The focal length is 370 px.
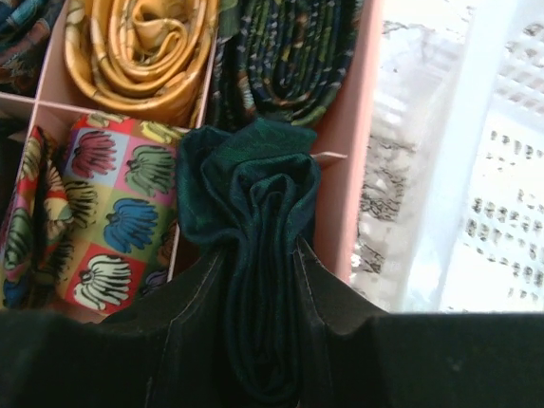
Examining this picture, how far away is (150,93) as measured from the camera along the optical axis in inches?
5.88

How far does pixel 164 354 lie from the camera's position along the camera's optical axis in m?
0.058

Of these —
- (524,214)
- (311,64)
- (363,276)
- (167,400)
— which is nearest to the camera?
(167,400)

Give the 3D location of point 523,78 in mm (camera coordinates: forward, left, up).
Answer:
(214, -149, 74)

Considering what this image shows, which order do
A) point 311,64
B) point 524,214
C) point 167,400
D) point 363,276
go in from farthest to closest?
point 524,214, point 363,276, point 311,64, point 167,400

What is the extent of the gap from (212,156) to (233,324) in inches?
2.29

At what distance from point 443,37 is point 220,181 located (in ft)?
0.672

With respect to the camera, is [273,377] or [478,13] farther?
[478,13]

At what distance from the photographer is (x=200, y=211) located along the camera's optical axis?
129 mm

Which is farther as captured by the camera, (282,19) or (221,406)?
(282,19)

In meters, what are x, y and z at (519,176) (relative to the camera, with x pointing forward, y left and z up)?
(0.248, -0.169, 0.019)

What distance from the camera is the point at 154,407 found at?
0.061 metres

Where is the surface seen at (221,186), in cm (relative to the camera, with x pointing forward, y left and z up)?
(13.3, 1.8, 0.6)

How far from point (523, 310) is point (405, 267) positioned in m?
0.182

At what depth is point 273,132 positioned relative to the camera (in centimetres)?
13.9

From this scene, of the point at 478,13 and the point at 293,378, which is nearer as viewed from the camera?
the point at 293,378

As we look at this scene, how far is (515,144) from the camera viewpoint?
24.9 centimetres

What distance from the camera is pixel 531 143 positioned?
25.1 cm

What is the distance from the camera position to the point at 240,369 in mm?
106

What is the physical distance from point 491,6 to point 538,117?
0.147 meters

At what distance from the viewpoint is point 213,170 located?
13.4 cm

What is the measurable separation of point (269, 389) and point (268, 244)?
4.5 cm

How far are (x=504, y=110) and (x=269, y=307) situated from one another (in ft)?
0.717
